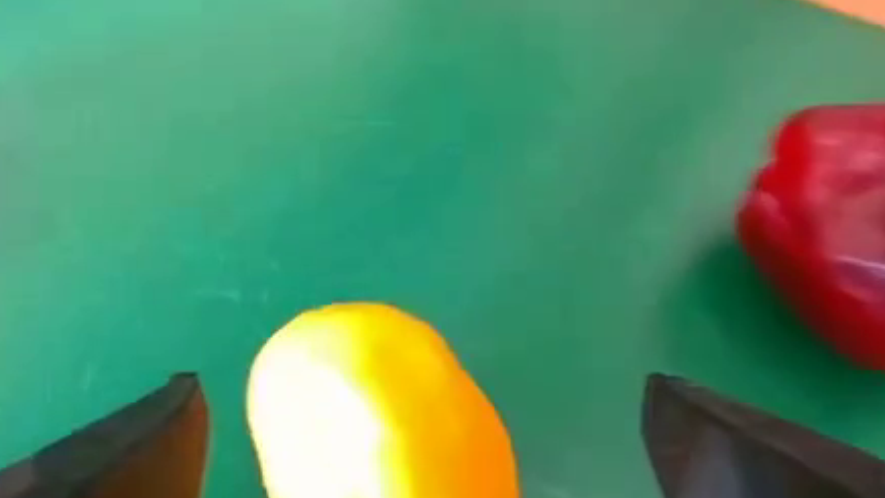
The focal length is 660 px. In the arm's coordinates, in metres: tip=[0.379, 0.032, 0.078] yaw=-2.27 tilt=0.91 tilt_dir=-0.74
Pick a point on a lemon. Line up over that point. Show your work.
Lemon: at (385, 452)
Where the gripper would land: (419, 436)
Error right in the image ≈ -0.007 m
Error up in the image ≈ -0.003 m
Image right, in the arm's axes = (cos(yaw), sin(yaw)) = (cos(-2.27), sin(-2.27)) = (-0.644, -0.765)
Image up, in the arm's axes = (-sin(yaw), cos(yaw)) = (0.765, -0.644)
Move = error right × image right + error up × image up = -0.007 × (-0.644, -0.765) + (-0.003) × (0.765, -0.644) = (0.002, 0.007) m
New position = tip + move = (0.379, 0.032) + (0.002, 0.007) = (0.381, 0.039) m
Length of the move = √(0.002² + 0.007²) = 0.007 m
Lined up already (within 0.02 m)? 0.007 < 0.02, so yes
